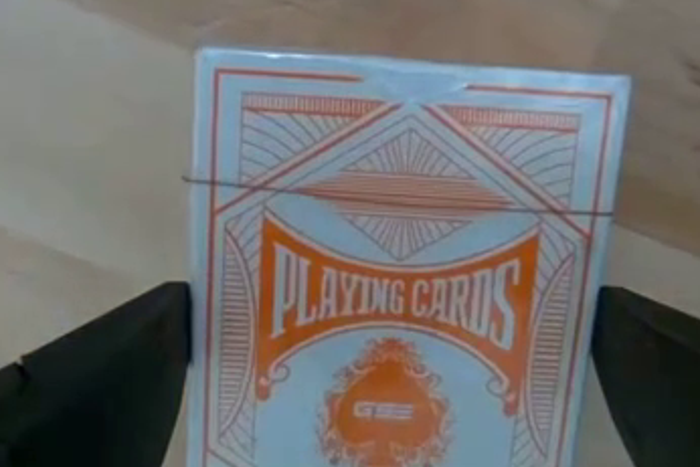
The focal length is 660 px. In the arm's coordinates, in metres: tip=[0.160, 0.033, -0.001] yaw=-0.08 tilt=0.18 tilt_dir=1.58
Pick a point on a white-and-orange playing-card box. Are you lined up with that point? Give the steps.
White-and-orange playing-card box: at (405, 178)
Spot straight below the gripper: (396, 309)
Gap right in the image ≈ 0.001 m
Gap up in the image ≈ 0.022 m
Image right, in the arm's axes = (cos(yaw), sin(yaw)) = (cos(-0.08), sin(-0.08)) = (0.997, -0.080)
Image up, in the arm's axes = (-sin(yaw), cos(yaw)) = (0.080, 0.997)
Move = gap right · image right + gap up · image up = 0.001 · (0.997, -0.080) + 0.022 · (0.080, 0.997) = (0.003, 0.022) m
Target = tip + move = (0.160, 0.033) + (0.003, 0.022) = (0.163, 0.055) m
Distance to move = √(0.003² + 0.022²) = 0.022 m
Lined up (within 0.02 m)? 0.022 ≥ 0.02, so no
